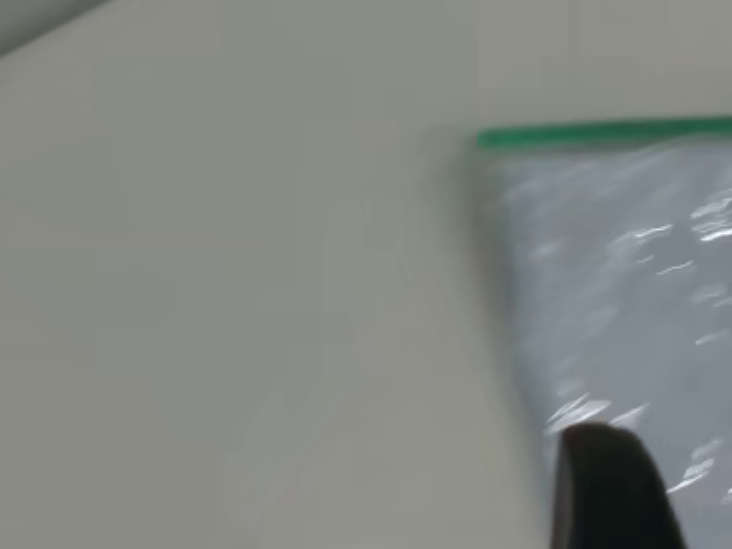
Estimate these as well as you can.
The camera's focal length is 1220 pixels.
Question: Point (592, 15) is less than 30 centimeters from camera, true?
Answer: nope

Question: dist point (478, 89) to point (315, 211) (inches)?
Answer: roughly 3.9 inches

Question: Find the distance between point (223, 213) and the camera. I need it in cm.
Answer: roughly 54.7 centimeters

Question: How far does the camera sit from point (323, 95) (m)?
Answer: roughly 0.565 meters

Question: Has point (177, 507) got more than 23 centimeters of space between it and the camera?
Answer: yep

